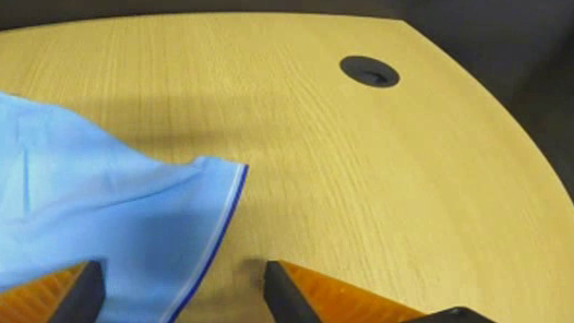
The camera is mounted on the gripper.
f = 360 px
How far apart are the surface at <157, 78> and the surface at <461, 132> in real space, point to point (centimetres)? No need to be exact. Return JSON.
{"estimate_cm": 30}

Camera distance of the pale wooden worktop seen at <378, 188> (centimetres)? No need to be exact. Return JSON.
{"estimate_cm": 25}

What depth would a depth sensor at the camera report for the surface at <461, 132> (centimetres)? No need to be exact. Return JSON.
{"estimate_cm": 32}

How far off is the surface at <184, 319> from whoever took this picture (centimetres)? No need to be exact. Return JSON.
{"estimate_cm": 16}

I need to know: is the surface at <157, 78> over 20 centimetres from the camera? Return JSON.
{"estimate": true}

